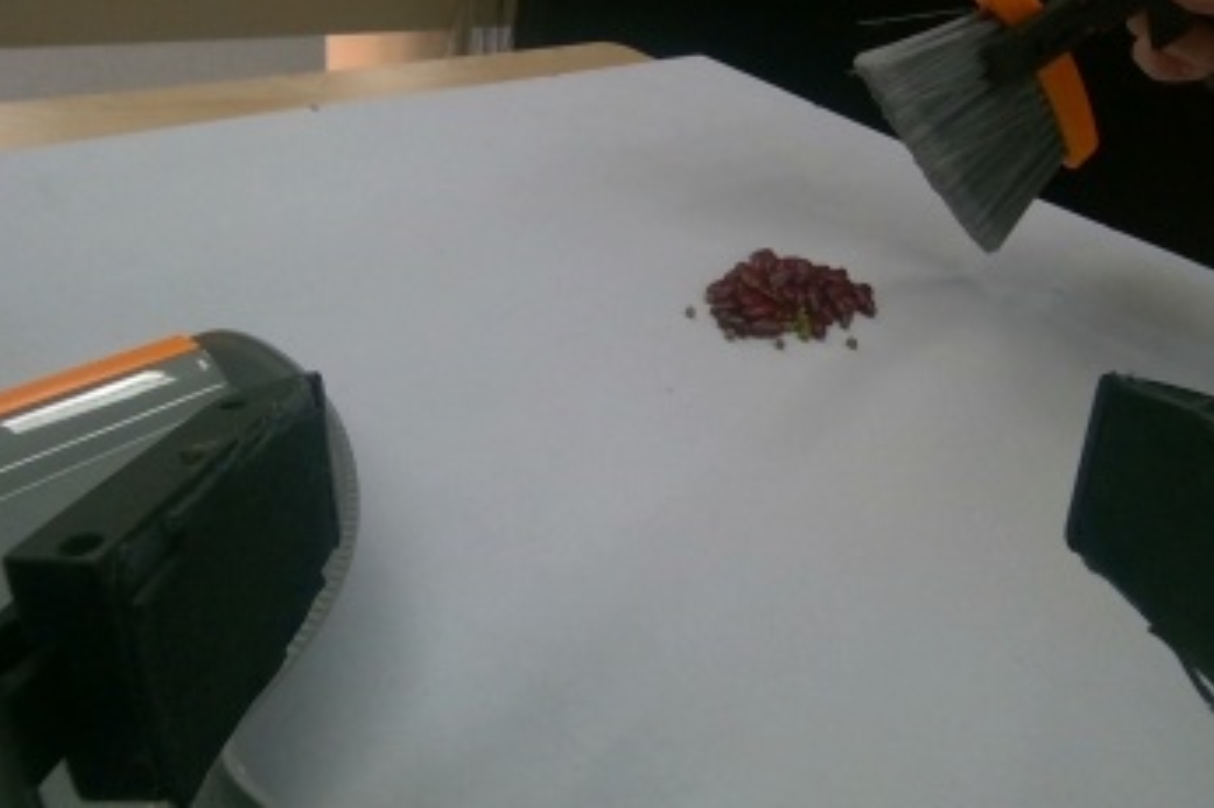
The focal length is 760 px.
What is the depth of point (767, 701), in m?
0.195
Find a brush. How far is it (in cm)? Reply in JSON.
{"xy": [974, 117], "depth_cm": 35.7}
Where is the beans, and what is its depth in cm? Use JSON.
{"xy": [792, 295], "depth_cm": 36.0}
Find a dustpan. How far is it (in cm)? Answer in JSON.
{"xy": [36, 431], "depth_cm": 21.0}
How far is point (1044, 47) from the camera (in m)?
0.329
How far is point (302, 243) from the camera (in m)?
0.320
